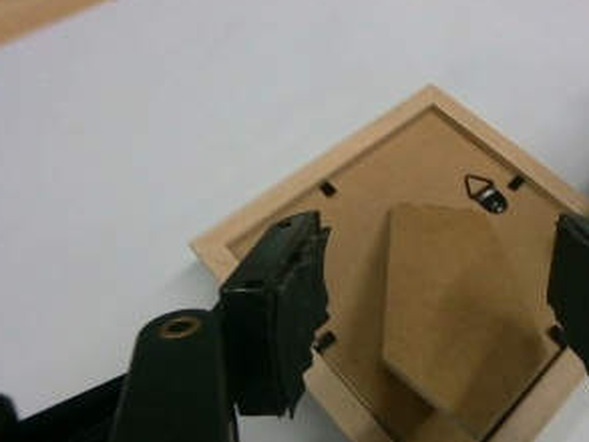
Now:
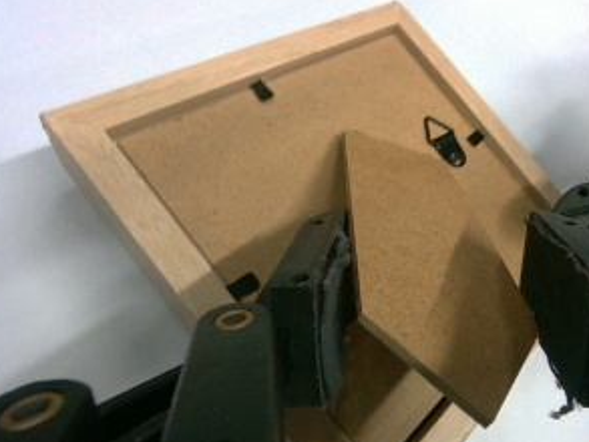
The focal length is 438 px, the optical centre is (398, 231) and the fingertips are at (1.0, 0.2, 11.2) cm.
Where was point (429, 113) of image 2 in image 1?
[468, 171]
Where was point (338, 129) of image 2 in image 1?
[389, 205]
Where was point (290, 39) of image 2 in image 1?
[345, 143]
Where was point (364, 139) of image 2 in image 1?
[409, 209]
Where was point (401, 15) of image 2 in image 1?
[434, 95]
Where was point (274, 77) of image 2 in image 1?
[336, 176]
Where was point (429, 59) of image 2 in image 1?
[463, 125]
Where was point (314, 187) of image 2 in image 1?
[374, 256]
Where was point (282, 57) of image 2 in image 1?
[340, 159]
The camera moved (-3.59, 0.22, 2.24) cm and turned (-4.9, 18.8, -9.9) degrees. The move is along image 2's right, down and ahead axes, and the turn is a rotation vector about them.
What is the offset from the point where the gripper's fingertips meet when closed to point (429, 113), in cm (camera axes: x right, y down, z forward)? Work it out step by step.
Match in image 1: (468, 171)
Lens distortion: small
Without the rotation = (468, 171) rotated by (4.9, -18.8, 9.9) degrees = (336, 133)
Disparity in x = 336 - 429 = -93 px
Pixels from centre = 336 - 398 = -62 px
Depth = (focal length · move right - pixels from centre · move ahead) / disparity = (438 · (-3.59) - (-62) · 2.24) / (-93) = (-1572.42 - (-138.88)) / (-93) = -1433.54 / (-93) = 15.4 cm
Right of the camera = (x - centre x) · depth / focal length = (429 - 398) · 15.4 / 438 = 1.1 cm
Down from the camera = (y - centre y) · depth / focal length = (113 - 231) · 15.4 / 438 = -4.1 cm
Offset = (right, down, depth) - fingertips = (1.1, -4.1, 15.4) - (1.0, 0.2, 11.2) = (0.1, -4.3, 4.2) cm
Is that point where the fingertips would close? no
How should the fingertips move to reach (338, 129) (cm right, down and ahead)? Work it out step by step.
Match in image 1: (389, 205)
Lens distortion: small
Without the rotation = (389, 205) rotated by (4.9, -18.8, 9.9) degrees = (247, 150)
Disparity in x = 247 - 338 = -91 px
Pixels from centre = 247 - 398 = -151 px
Depth = (focal length · move right - pixels from centre · move ahead) / disparity = (438 · (-3.59) - (-151) · 2.24) / (-91) = (-1572.42 - (-338.24)) / (-91) = -1234.18 / (-91) = 13.6 cm
Right of the camera = (x - centre x) · depth / focal length = (338 - 398) · 13.6 / 438 = -1.9 cm
Down from the camera = (y - centre y) · depth / focal length = (129 - 231) · 13.6 / 438 = -3.2 cm
Offset = (right, down, depth) - fingertips = (-1.9, -3.2, 13.6) - (1.0, 0.2, 11.2) = (-2.9, -3.4, 2.4) cm
Is that point where the fingertips would close? no
